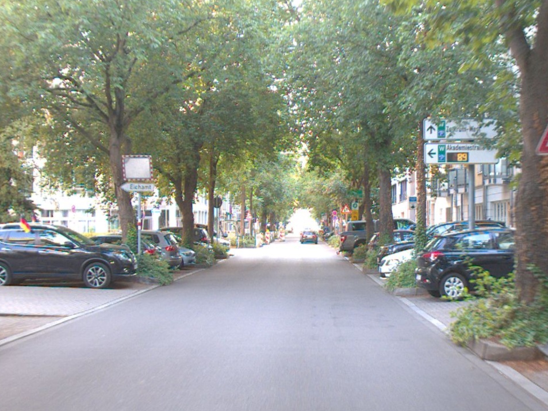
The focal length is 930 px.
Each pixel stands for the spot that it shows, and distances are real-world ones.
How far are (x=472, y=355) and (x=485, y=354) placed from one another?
0.52ft

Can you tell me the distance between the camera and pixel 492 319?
39.6 feet

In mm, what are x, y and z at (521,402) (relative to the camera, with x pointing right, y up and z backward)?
(2238, -1699, -8237)

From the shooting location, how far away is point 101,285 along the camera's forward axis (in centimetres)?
2583

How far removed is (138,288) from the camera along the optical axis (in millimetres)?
25837

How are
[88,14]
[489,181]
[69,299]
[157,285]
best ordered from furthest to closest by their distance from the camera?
1. [489,181]
2. [157,285]
3. [88,14]
4. [69,299]

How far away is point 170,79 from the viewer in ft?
93.4

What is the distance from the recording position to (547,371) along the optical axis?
9.78 metres

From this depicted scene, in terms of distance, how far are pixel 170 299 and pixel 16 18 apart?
24.4ft

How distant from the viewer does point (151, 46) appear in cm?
2618

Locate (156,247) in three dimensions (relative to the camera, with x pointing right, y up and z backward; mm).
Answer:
(-3943, -1356, -31423)

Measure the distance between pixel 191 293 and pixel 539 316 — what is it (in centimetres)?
1327

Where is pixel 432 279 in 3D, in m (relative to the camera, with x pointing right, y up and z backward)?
(3.49, -1.56, -20.24)

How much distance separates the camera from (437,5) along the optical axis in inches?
479

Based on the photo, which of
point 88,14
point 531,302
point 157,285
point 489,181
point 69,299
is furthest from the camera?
point 489,181

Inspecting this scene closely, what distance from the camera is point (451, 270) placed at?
66.4 ft

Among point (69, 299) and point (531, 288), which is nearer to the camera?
point (531, 288)

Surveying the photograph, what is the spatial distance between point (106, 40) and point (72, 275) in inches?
243

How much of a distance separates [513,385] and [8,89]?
18.2 meters

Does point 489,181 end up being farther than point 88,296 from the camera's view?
Yes

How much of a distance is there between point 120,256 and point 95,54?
5.28 meters

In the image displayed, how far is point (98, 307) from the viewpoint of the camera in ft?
65.6
